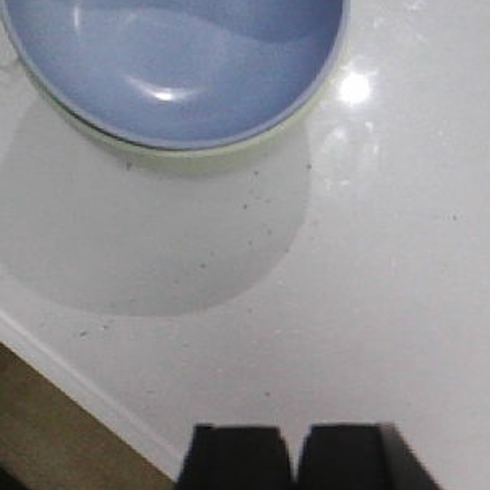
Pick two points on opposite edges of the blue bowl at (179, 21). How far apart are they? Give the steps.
Physical size ≈ 13.0 cm
Opposite edges: (5, 25), (343, 25)
Size in pixels = 343 − 5 = 338 px
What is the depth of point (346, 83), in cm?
38.4
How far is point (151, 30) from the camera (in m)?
0.364
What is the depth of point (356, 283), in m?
0.351
